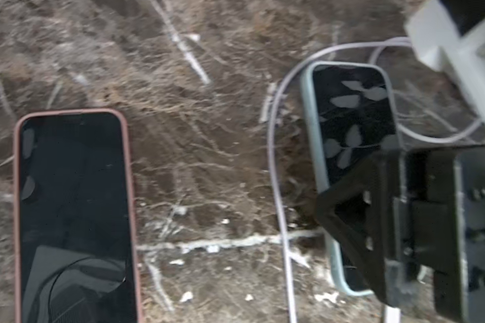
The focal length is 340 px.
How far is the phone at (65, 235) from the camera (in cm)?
20.9
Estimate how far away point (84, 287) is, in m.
0.21
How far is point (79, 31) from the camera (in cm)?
27.0
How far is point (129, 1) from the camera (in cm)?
28.6
